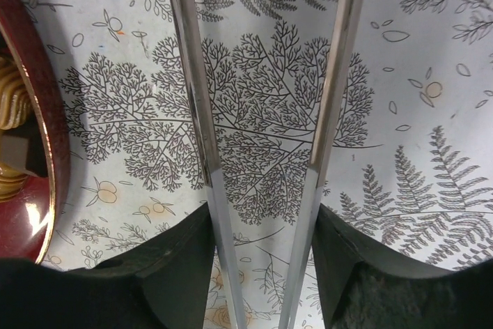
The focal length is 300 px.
If you stood in front of the camera, facing it, which way, right or left, would you turn your head to look straight at the red plate near (11, 226)?

Right.

Suppose two copies of the red plate near (11, 226) slid sideways at the same speed in opposite directions. Which way, right or left, is the one that exits the photo first going?

Left.

Drag the chocolate near (21, 143) horizontally toward the nearest side edge of the frame. Which of its sides is at the back, right or left?

Right.

